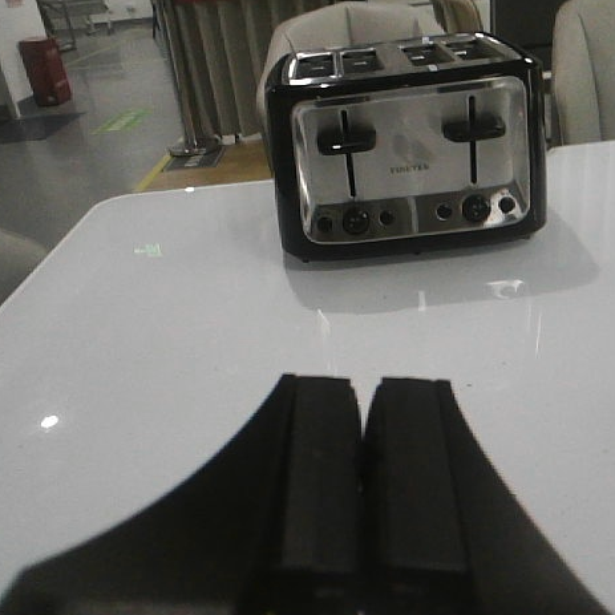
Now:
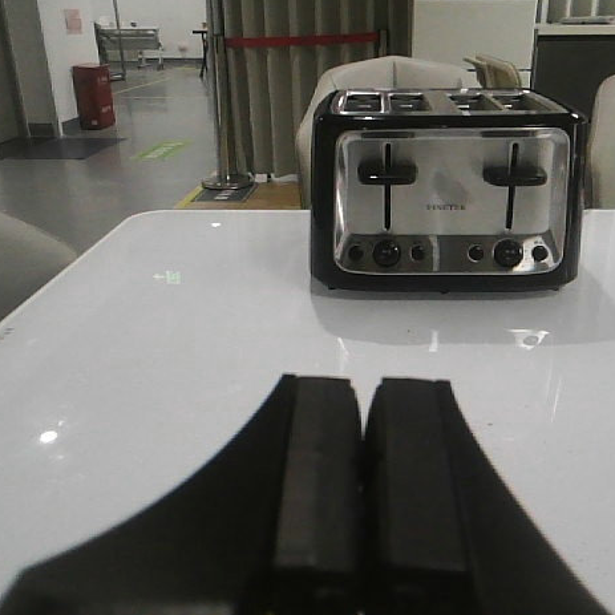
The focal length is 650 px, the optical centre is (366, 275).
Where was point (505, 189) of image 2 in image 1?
[466, 144]
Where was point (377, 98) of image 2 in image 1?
[330, 59]
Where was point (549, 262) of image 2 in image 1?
[516, 213]
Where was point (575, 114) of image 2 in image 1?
[529, 59]
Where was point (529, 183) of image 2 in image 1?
[489, 136]
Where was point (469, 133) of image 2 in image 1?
[424, 91]
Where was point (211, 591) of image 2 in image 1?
on the gripper
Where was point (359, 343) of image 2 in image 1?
[337, 315]
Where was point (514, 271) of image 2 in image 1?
[484, 225]
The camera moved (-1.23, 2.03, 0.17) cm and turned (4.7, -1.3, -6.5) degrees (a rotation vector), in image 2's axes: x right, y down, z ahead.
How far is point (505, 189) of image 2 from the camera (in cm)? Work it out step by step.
Match in image 1: (466, 144)
Lens distortion: small
Without the rotation = (466, 144) rotated by (-4.7, 1.3, 6.5) degrees = (491, 211)
Shift in y = 211 - 189 = 22 px
Pixels from centre = 211 - 275 = -64 px
Depth = (focal length × move down - pixels from centre × move ahead) / shift = (650 × 2.03 - (-64) × 0.17) / 22 = (1319.5 - (-10.88)) / 22 = 1330.38 / 22 = 60.5 cm
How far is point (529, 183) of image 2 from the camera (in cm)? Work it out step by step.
Match in image 1: (489, 136)
Lens distortion: small
Without the rotation = (489, 136) rotated by (-4.7, 1.3, 6.5) degrees = (514, 206)
Shift in y = 206 - 183 = 23 px
Pixels from centre = 206 - 275 = -69 px
Depth = (focal length × move down - pixels from centre × move ahead) / shift = (650 × 2.03 - (-69) × 0.17) / 23 = (1319.5 - (-11.73)) / 23 = 1331.23 / 23 = 57.9 cm
